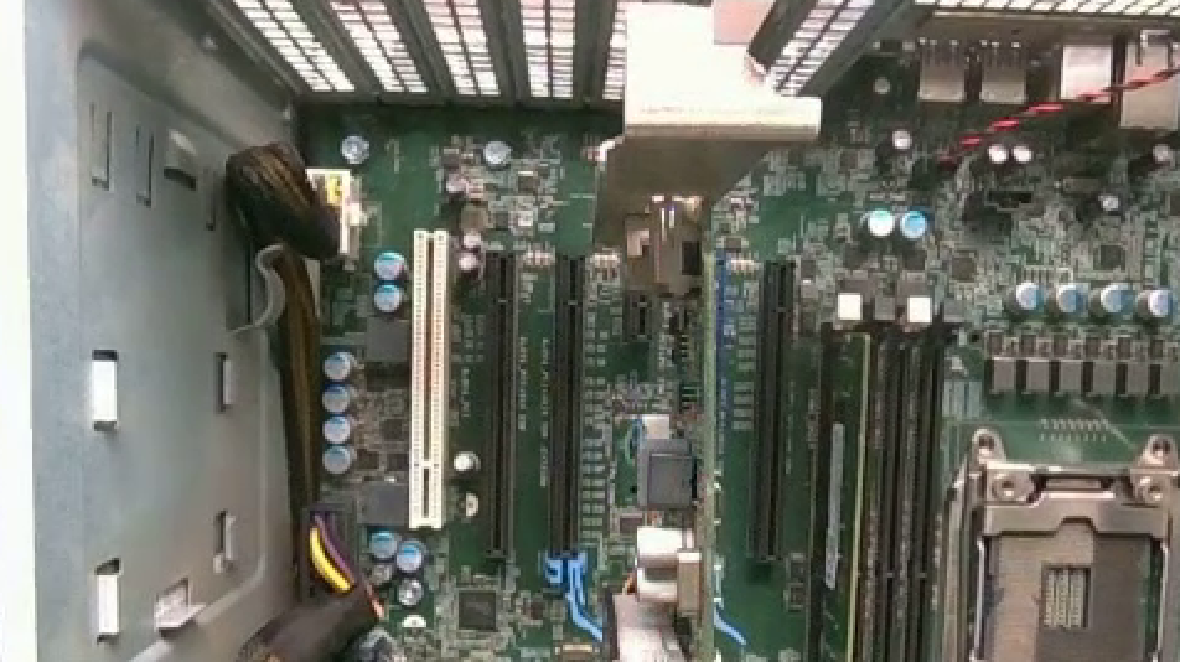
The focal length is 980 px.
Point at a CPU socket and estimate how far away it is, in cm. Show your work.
Location: (1062, 554)
Opposite edges: (943, 589), (1178, 599)
Apparent size = sqrt((1178 - 943)^2 + (599 - 589)^2) = 235 px
Actual size: about 7.5 cm
Depth = focal length * actual size / apparent size = 980 * 7.5 / 235 = 31.3 cm
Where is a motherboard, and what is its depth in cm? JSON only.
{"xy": [945, 378], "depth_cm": 29.6}
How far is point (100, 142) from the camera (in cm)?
16.8
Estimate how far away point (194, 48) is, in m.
0.208
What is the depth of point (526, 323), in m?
0.290
